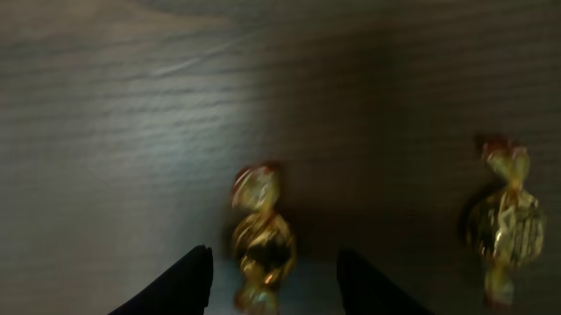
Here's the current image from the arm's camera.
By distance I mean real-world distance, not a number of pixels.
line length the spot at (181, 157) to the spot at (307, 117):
5cm
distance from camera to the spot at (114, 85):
10cm
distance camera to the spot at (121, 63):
10cm
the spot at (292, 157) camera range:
10cm
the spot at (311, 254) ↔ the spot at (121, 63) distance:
10cm
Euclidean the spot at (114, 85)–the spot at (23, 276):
8cm
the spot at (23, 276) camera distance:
11cm
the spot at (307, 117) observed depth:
10cm
